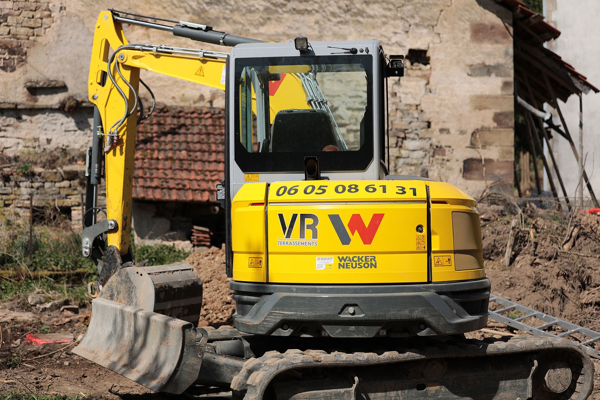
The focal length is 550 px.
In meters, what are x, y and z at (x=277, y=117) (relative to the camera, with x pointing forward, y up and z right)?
(4.41, 0.65, -0.18)

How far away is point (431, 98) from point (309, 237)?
334 inches

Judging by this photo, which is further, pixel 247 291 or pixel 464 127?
pixel 464 127

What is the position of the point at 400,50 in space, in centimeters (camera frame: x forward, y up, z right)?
(1170, 316, 213)

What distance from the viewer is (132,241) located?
34.9 ft

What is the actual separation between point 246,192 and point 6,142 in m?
9.80

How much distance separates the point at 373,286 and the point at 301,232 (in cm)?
64

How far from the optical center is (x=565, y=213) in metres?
9.06

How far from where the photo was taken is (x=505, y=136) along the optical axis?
37.0 feet

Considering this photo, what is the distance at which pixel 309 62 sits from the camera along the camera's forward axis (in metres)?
4.38

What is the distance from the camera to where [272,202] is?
13.2 feet

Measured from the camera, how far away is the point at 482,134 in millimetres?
11375

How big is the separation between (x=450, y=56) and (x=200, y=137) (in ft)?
17.8

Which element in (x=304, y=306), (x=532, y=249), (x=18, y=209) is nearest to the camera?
(x=304, y=306)

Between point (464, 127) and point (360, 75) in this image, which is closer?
point (360, 75)

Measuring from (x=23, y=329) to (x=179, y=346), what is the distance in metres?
4.08

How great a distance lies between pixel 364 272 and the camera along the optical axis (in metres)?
3.91

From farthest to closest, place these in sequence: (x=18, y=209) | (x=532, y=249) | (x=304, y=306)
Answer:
1. (x=18, y=209)
2. (x=532, y=249)
3. (x=304, y=306)

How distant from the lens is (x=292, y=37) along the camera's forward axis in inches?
468

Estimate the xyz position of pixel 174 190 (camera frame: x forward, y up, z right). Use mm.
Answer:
(10266, 171, -2328)

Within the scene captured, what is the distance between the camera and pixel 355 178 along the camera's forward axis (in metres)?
4.32

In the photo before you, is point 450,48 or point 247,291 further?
point 450,48

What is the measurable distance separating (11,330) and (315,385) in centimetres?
487
